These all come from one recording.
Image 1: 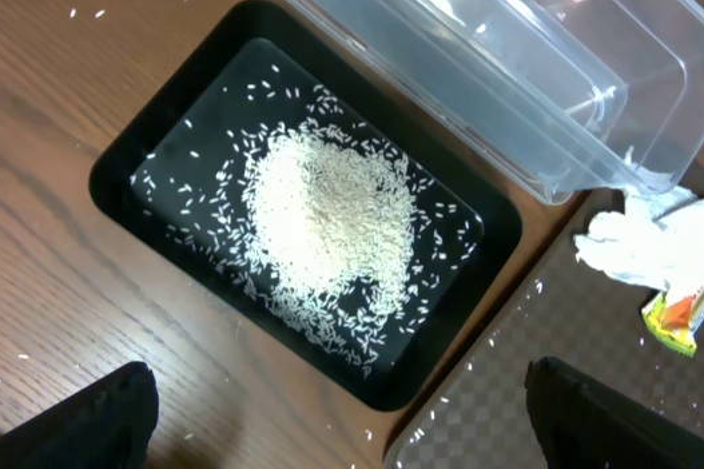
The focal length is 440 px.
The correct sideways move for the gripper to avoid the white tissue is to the left.
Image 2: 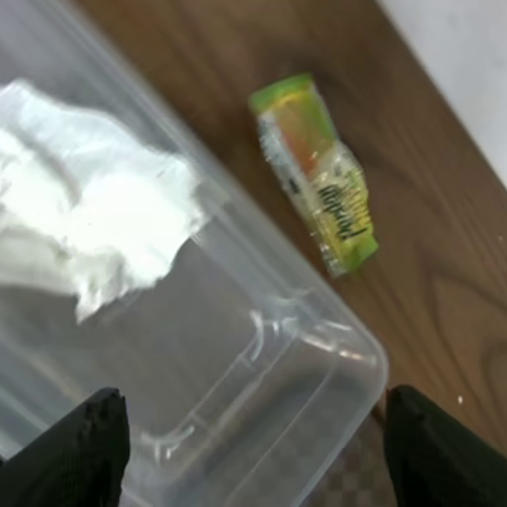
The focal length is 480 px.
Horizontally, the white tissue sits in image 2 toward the left.
